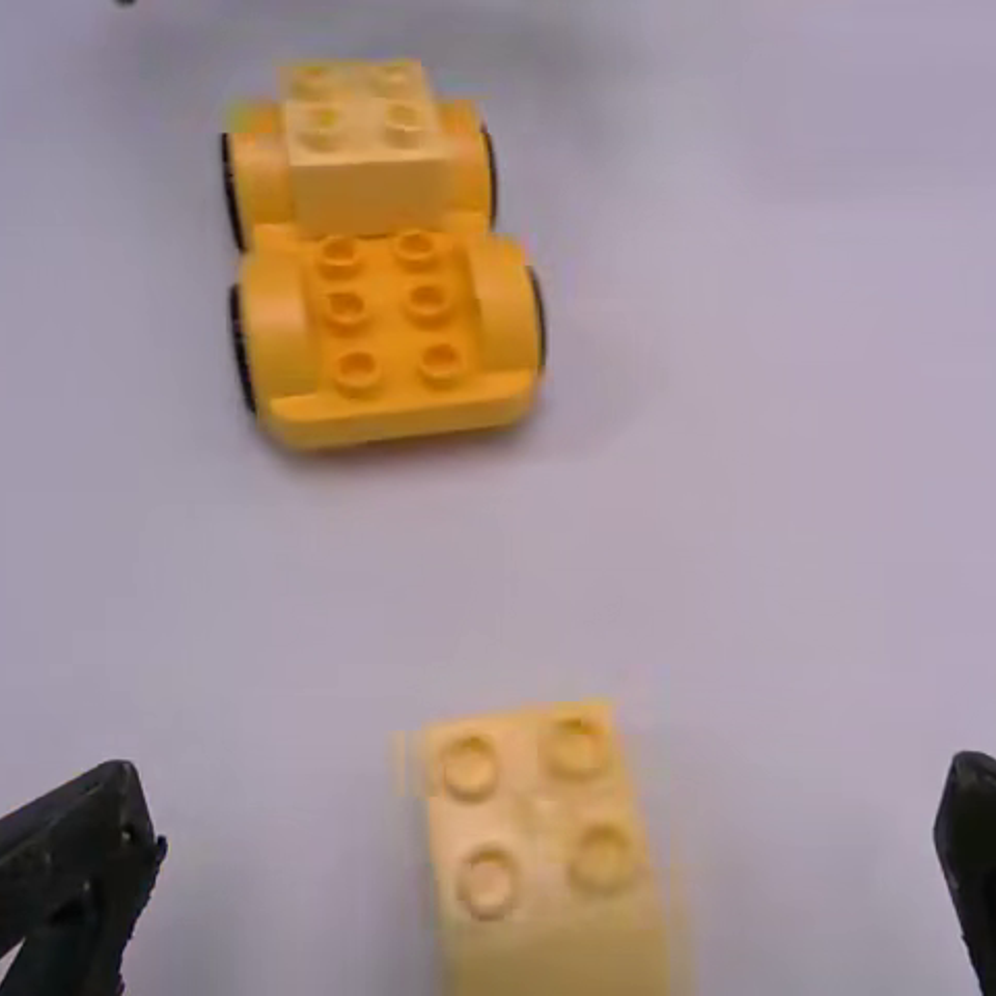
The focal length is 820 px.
how far is the studded yellow block at <548, 901> in front of gripper along the direction its pointing -> 0.008 m
So if I just push forward from here, do I pass within 0.011 m of the studded yellow block at <548, 901>? -> no
